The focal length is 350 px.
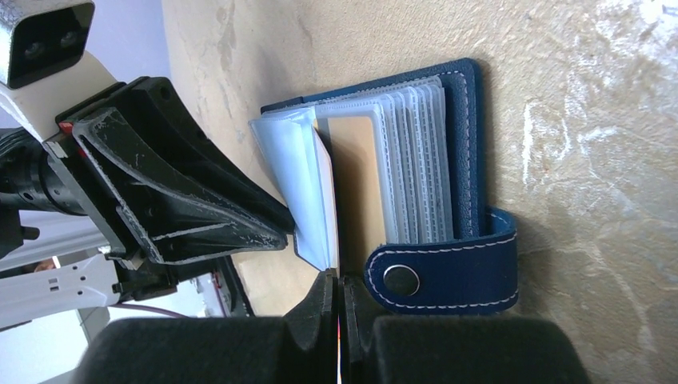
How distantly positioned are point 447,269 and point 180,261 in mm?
186

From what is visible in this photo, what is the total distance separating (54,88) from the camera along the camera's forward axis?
6.71 inches

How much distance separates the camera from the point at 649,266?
72 millimetres

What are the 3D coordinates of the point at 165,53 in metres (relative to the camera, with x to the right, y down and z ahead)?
(-0.297, -0.237, 0.568)

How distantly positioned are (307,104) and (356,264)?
0.262 ft

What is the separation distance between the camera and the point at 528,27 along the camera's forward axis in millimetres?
81

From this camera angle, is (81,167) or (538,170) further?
(81,167)

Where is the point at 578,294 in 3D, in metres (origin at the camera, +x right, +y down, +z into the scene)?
(0.059, 0.024, 0.087)

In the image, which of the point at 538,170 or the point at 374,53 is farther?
the point at 374,53

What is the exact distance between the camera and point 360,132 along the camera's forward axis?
120 millimetres

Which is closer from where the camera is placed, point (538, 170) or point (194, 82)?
point (538, 170)

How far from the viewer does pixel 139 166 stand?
0.590 ft

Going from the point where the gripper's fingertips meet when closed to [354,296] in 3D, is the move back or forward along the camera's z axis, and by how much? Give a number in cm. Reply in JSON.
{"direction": "back", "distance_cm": 4.7}

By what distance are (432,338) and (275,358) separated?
0.049 ft

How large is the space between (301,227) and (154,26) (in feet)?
1.642

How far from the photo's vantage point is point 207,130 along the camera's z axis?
429 millimetres

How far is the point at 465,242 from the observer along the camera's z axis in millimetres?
88

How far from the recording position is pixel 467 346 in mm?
32

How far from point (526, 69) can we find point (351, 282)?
8.0 centimetres

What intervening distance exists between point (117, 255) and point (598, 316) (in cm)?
24.0

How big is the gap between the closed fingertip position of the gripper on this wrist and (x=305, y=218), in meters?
0.060

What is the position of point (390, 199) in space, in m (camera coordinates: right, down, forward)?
(0.014, 0.001, 0.111)

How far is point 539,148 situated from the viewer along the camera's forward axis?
0.283 ft

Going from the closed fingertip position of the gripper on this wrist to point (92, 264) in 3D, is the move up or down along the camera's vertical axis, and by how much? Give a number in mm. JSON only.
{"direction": "down", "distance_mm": 63}

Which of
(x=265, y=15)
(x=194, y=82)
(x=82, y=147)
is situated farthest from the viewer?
(x=194, y=82)

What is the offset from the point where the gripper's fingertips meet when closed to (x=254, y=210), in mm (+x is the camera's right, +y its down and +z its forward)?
(-55, -17, 68)

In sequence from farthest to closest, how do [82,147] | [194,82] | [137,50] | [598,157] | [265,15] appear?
[137,50], [194,82], [265,15], [82,147], [598,157]
